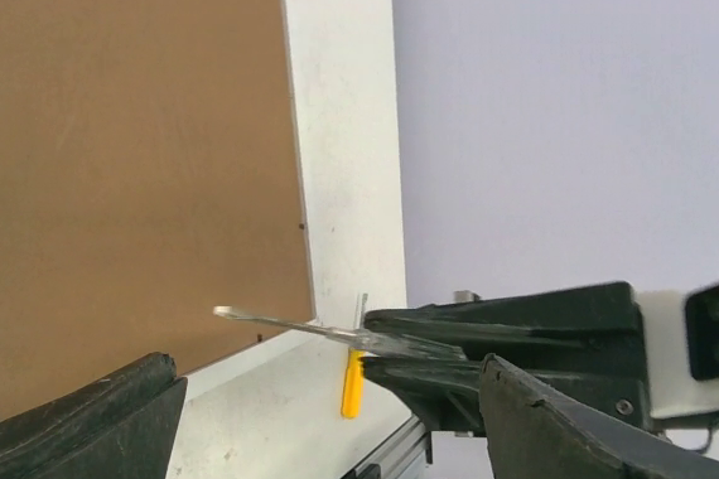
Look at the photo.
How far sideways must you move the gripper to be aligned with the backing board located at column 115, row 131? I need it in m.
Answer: left 0.133
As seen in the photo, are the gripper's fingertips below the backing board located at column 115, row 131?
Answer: yes
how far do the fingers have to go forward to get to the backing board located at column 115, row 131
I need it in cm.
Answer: 19.9
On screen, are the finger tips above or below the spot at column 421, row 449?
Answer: above
